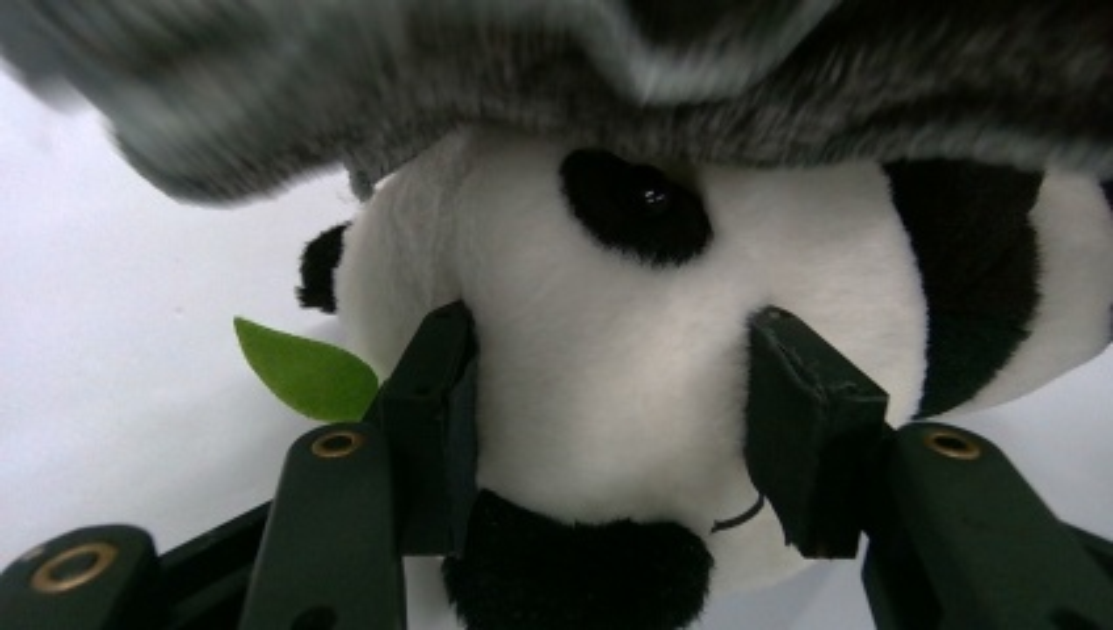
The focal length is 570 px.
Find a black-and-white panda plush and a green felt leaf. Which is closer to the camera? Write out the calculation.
Black-and-white panda plush: at (618, 345), depth ≈ 8.8 cm
Green felt leaf: at (308, 368), depth ≈ 12.8 cm
Depths: 8.8 < 12.8
Answer: black-and-white panda plush
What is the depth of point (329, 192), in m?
0.219
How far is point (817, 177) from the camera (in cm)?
9.2
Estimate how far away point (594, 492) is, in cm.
9.0
